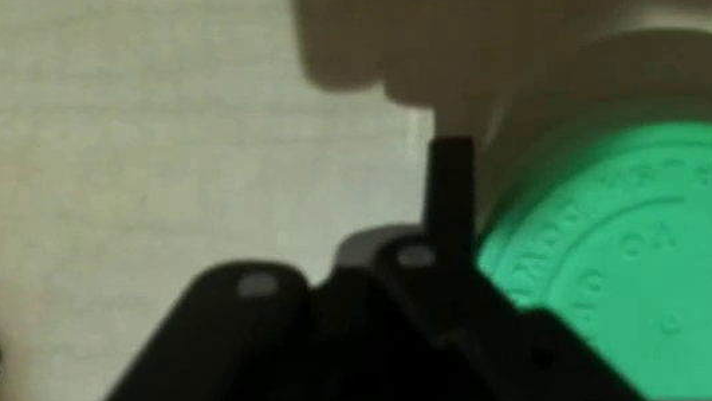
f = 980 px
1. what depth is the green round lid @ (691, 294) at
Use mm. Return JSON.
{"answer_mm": 151}
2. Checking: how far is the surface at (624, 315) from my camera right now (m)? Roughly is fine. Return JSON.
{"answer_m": 0.15}
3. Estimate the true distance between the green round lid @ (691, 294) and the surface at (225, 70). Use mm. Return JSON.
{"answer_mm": 89}
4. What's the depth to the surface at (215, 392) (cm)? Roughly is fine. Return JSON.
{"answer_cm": 10}
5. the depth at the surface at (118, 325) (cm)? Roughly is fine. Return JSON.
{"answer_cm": 20}
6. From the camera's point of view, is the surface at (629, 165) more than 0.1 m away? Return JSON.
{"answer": true}
